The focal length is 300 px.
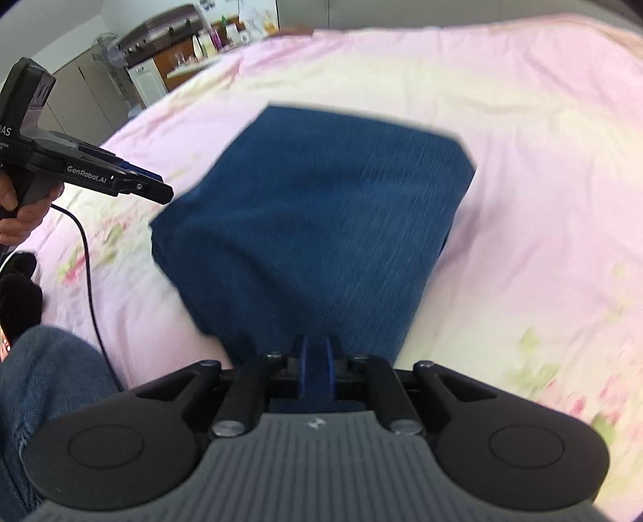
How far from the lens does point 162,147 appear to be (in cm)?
50.7

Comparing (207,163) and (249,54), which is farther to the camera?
(249,54)

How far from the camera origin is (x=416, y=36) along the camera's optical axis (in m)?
0.582

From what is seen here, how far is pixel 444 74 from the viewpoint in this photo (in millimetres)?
440

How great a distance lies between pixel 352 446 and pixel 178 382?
2.06 inches

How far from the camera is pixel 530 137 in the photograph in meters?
0.309

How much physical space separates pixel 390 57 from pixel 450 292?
57.6 cm

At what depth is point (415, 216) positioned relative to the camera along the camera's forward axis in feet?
0.514

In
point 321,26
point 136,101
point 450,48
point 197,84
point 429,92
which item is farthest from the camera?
point 136,101

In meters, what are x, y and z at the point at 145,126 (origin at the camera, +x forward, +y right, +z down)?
(0.595, -0.440, -0.363)

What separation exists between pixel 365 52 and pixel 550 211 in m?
0.580

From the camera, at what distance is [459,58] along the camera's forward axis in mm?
472

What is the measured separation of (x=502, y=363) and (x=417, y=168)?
15.0 cm

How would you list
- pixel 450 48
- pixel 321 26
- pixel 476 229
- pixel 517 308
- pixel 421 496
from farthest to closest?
pixel 321 26, pixel 450 48, pixel 476 229, pixel 517 308, pixel 421 496

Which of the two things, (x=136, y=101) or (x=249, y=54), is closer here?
(x=249, y=54)

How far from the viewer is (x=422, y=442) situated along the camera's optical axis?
0.163 feet

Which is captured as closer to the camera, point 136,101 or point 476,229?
point 476,229

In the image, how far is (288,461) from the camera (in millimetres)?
46

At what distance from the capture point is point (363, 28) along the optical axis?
32.41 inches

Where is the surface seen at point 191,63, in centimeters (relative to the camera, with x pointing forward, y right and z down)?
(125.0, -71.6, -115.1)

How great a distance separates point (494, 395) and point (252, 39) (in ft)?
5.675

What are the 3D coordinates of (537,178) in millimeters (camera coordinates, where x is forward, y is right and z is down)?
(270, 254, -108)

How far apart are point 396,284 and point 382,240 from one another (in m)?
0.024
